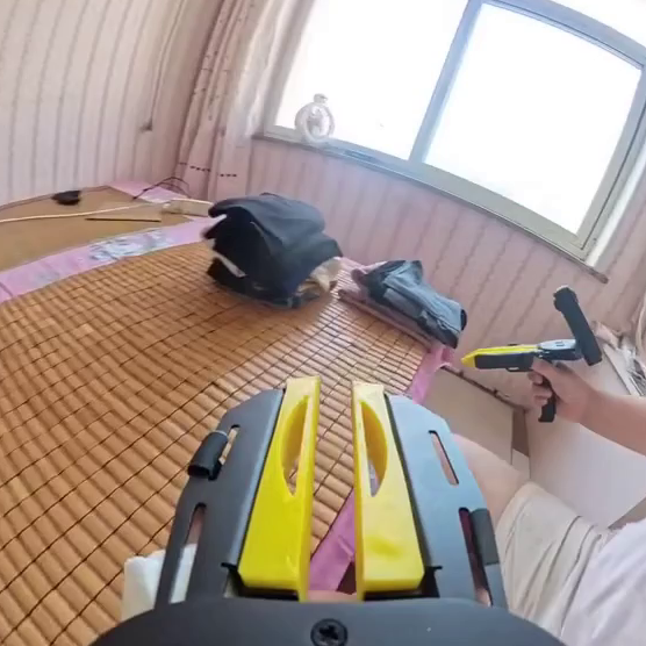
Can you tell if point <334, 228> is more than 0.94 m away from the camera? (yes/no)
Yes.
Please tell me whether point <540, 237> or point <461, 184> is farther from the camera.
Point <461, 184>, I'd say.
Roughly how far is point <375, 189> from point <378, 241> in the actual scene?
Just about 0.30 m.
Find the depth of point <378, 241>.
Close to 1.91 m.
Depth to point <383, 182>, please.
Looks like 1.78 m.
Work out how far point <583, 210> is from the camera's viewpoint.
Estimated at 1.46 m.
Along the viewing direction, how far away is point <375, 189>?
1.82 m or so.
